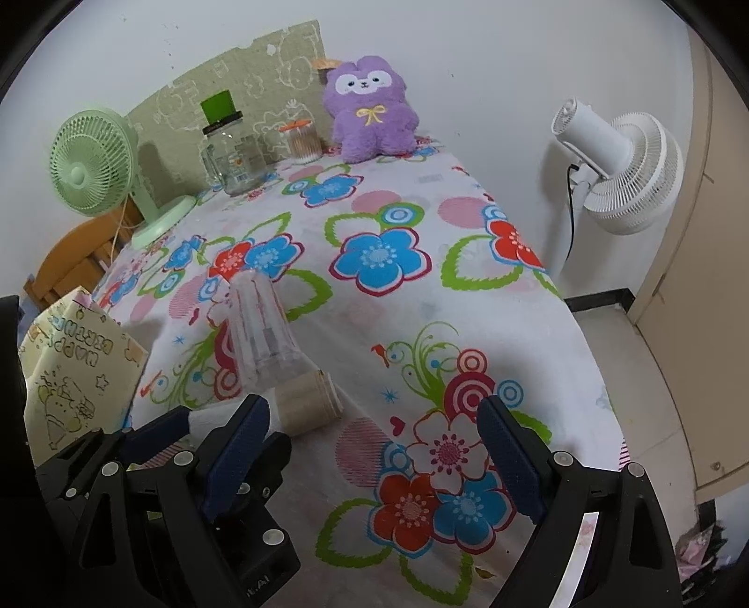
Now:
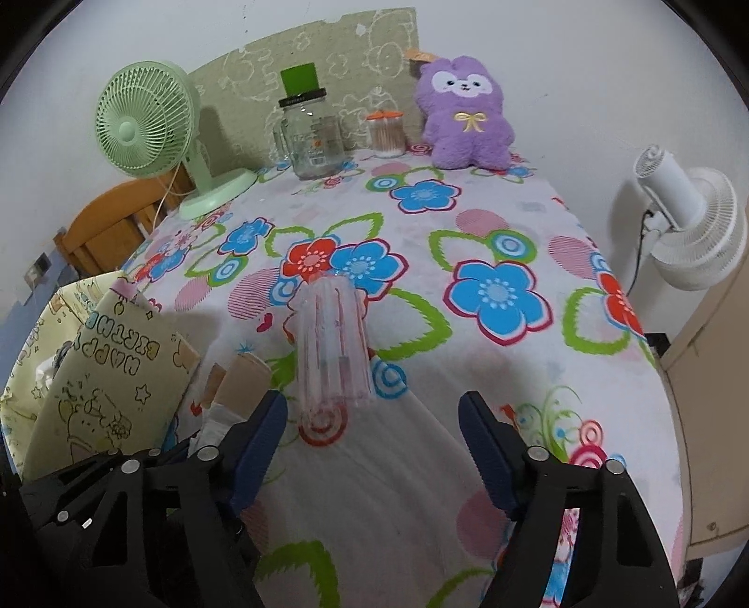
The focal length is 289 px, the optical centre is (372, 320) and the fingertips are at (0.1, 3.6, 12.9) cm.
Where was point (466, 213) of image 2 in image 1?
[362, 197]
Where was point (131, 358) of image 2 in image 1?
[91, 353]
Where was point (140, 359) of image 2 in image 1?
[98, 354]
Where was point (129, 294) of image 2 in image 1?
[86, 303]
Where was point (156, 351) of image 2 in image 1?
[110, 347]
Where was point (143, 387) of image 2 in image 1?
[101, 376]
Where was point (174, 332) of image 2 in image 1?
[124, 332]
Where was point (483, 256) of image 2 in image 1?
[370, 229]
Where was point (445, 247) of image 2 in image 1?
[337, 228]
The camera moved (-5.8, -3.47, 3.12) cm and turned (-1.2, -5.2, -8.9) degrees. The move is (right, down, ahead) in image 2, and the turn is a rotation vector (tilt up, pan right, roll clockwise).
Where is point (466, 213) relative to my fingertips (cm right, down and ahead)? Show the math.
Same point in image 1: (362, 197)
Lens distortion: too large to triangulate
Depth ≈ 27.3 cm
Right of the camera ≈ 9.7 cm
Down from the camera ≈ -11.0 cm
From the fingertips = (right, down, depth) − fingertips = (9.7, -11.0, 27.3) − (0.1, 3.6, 12.9) = (9.6, -14.6, 14.4) cm
Would closing now pinch that exact spot? no
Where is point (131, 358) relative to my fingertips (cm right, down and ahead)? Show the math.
Same point in image 1: (91, 353)
Lens distortion: too large to triangulate
Depth ≈ 13.3 cm
Right of the camera ≈ -15.1 cm
Down from the camera ≈ 2.4 cm
From the fingertips = (right, down, depth) − fingertips = (-15.1, 2.4, 13.3) − (0.1, 3.6, 12.9) = (-15.2, -1.2, 0.4) cm
Would closing now pinch that exact spot? no
